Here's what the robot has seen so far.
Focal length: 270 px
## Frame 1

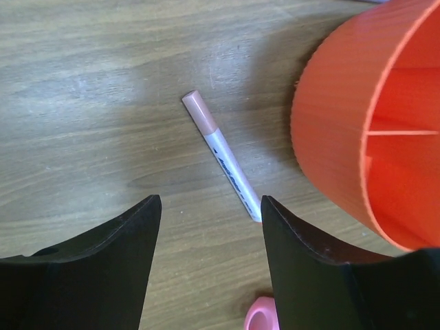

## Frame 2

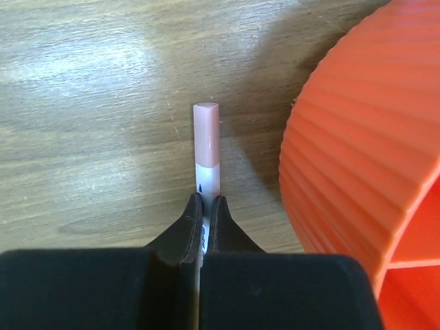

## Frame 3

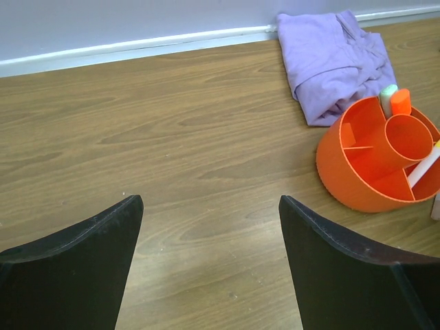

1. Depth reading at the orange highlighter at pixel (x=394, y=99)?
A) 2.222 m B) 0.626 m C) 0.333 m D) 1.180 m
C
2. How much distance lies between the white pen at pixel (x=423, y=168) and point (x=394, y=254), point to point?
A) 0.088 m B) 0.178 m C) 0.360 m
C
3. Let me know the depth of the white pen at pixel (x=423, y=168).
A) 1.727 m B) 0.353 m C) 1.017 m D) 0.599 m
B
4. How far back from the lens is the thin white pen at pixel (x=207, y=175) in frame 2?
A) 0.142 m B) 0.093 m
A
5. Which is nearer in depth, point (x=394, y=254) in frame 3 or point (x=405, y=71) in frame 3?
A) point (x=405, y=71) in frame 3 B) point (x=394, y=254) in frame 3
B
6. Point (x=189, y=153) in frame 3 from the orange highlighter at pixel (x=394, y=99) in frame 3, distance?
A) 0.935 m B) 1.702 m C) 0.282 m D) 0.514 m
C
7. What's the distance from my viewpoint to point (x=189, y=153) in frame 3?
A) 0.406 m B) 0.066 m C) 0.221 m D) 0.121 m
A
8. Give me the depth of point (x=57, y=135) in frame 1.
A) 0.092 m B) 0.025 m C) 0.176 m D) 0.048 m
C
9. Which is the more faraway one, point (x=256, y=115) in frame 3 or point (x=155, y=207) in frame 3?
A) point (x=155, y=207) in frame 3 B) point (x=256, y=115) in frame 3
B
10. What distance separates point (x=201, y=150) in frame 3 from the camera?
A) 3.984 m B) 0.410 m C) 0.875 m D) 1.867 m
B
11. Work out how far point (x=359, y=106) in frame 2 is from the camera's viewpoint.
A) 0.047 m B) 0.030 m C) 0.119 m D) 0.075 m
D
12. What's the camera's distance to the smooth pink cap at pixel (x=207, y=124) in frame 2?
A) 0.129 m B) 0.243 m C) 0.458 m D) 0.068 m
A
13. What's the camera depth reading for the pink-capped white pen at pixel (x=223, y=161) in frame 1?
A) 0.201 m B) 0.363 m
A
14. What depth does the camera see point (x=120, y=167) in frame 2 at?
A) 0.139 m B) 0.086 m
A
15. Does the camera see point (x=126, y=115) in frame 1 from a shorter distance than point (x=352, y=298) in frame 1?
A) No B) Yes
A
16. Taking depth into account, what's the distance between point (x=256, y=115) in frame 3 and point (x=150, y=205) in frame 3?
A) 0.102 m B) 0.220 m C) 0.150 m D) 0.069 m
B
